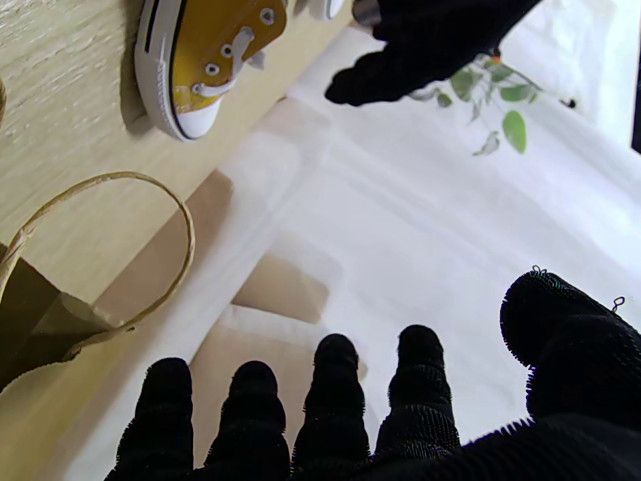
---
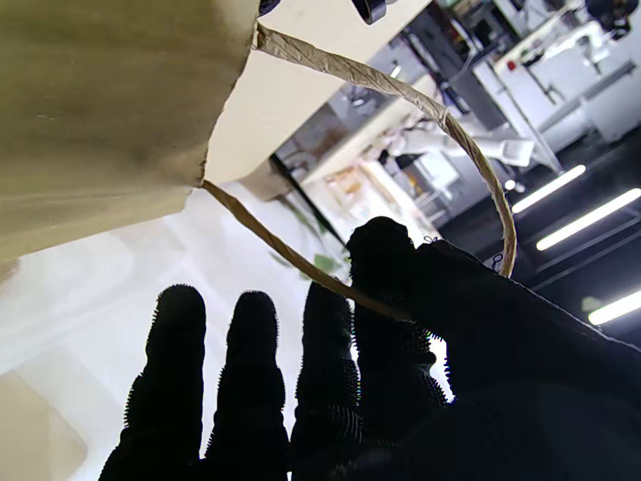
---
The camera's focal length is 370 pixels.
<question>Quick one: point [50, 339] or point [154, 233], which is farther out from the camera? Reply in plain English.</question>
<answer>Point [154, 233] is further.</answer>
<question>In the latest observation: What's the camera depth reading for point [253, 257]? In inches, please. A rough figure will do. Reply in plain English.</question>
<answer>Approximately 31 inches.</answer>
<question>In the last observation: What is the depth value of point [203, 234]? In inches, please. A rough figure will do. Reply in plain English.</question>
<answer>Approximately 29 inches.</answer>
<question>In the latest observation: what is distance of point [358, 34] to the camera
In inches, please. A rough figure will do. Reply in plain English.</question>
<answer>Looks like 24 inches.</answer>
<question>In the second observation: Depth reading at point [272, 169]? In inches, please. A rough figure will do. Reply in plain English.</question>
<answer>The camera is 41 inches from point [272, 169].</answer>
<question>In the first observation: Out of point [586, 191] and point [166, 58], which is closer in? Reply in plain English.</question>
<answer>The closer one is point [166, 58].</answer>
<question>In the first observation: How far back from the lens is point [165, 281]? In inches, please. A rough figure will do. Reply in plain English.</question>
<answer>20 inches or so.</answer>
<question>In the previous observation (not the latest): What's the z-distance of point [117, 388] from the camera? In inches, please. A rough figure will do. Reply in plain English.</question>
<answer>Maybe 18 inches.</answer>
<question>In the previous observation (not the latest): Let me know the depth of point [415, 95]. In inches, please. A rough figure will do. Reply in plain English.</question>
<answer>33 inches from the camera.</answer>
